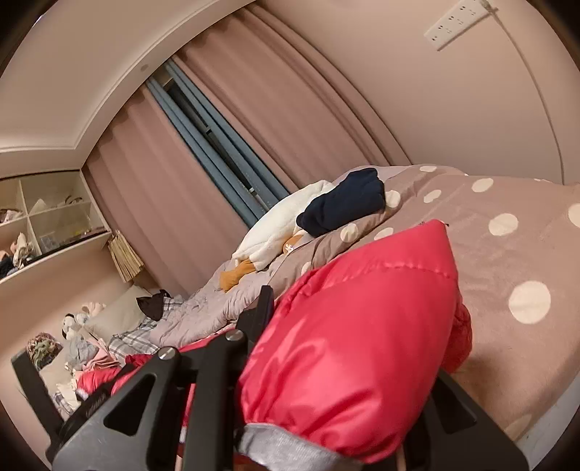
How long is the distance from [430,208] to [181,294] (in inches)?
71.51

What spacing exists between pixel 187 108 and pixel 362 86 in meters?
1.310

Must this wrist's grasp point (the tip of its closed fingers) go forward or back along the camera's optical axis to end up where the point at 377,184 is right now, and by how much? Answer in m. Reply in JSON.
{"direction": "forward", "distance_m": 0.541}

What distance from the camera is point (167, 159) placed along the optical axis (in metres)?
1.436

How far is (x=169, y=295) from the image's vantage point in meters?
1.558

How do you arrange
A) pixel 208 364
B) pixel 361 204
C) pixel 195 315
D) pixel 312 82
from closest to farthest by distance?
pixel 208 364 < pixel 361 204 < pixel 195 315 < pixel 312 82

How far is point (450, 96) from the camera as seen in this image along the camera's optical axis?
63.8 centimetres

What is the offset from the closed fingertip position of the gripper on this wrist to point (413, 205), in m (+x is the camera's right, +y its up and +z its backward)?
(0.366, 0.131, -0.460)

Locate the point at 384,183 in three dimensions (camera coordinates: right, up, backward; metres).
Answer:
(0.338, 0.192, -0.730)

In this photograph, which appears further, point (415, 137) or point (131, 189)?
point (131, 189)

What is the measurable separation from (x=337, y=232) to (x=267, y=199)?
853 mm

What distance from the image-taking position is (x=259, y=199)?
59.52 inches

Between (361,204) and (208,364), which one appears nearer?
(208,364)

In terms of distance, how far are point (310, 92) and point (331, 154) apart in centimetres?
47.1

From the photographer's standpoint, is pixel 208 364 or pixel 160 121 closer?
pixel 208 364

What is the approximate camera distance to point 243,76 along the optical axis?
1259 mm

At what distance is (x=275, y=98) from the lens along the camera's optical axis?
1.300m

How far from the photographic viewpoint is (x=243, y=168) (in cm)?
142.6

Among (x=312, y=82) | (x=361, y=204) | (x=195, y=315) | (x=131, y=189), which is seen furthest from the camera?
(x=131, y=189)

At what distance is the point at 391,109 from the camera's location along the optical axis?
1.142 meters

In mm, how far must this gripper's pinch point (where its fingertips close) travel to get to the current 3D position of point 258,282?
653

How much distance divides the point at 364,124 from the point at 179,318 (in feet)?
5.609

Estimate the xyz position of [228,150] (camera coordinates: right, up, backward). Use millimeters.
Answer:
(-424, 595, -1401)

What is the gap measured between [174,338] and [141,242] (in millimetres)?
1063

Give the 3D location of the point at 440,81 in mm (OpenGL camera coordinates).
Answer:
(660, 684, -623)

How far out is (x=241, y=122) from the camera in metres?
1.346

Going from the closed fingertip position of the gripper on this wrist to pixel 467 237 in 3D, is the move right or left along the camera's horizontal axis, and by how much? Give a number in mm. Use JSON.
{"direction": "right", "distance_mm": 329}
